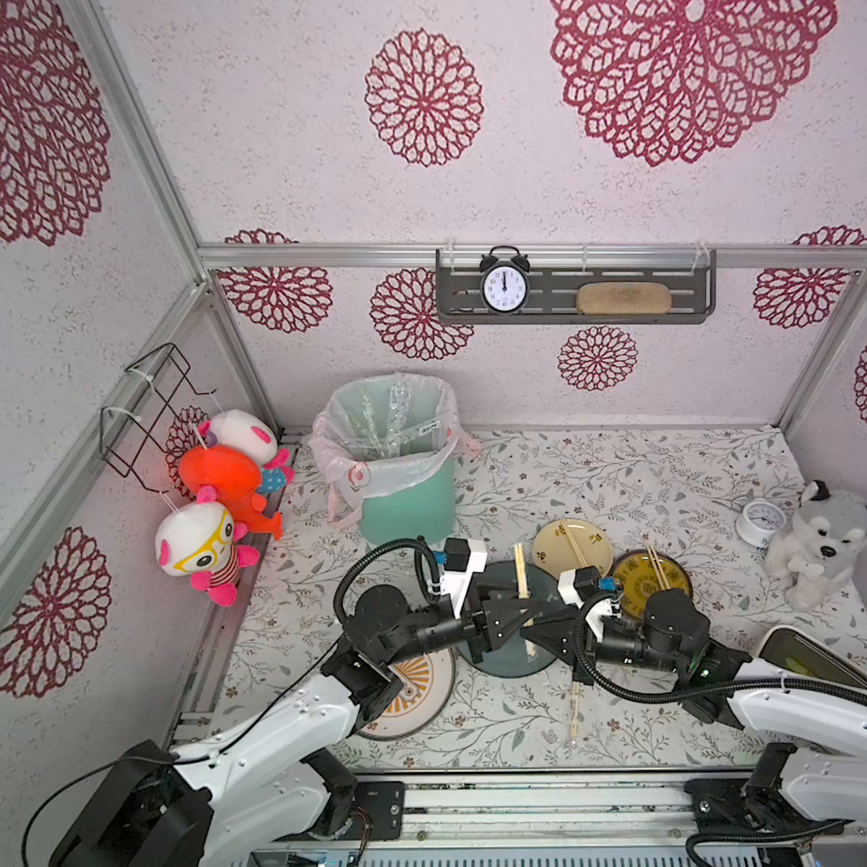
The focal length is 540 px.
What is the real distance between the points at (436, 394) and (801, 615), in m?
0.751
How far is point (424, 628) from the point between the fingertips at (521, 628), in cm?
13.5
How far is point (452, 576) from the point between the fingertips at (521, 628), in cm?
14.0
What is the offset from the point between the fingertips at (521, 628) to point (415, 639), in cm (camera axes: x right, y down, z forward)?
-12.9, -0.4, -6.5
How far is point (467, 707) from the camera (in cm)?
85.1
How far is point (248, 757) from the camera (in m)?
0.479
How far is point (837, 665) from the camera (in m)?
0.831
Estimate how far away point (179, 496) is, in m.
0.933
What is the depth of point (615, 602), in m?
0.645
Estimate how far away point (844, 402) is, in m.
1.082
